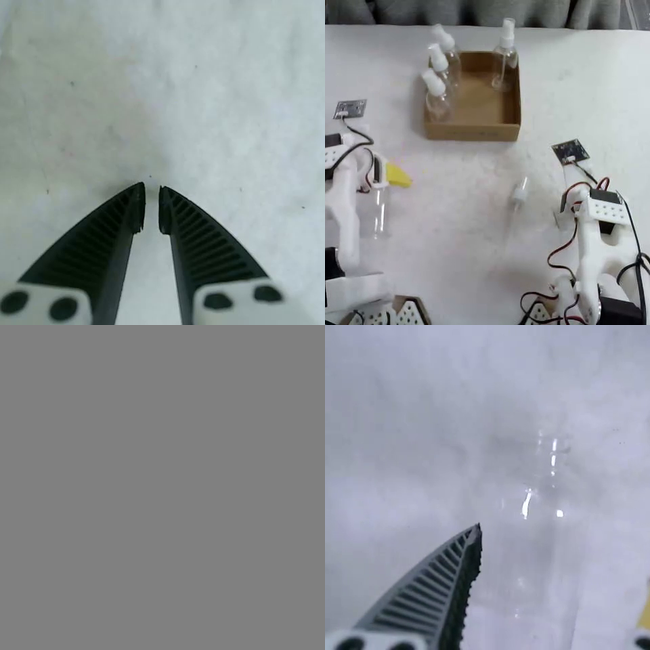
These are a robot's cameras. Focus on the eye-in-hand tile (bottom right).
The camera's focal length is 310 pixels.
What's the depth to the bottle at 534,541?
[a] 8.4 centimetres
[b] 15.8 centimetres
b
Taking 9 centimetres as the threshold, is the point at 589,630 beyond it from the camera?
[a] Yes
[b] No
a
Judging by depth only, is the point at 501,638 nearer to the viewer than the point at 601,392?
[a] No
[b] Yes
a
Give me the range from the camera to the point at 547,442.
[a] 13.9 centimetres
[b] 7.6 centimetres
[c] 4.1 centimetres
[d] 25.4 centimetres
a
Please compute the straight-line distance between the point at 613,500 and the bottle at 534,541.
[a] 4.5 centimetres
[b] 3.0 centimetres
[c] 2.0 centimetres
a
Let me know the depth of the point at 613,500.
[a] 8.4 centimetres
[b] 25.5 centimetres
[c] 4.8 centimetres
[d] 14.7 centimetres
d
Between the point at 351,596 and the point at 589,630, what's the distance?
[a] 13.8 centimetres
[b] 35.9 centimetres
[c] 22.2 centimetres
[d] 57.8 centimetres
a
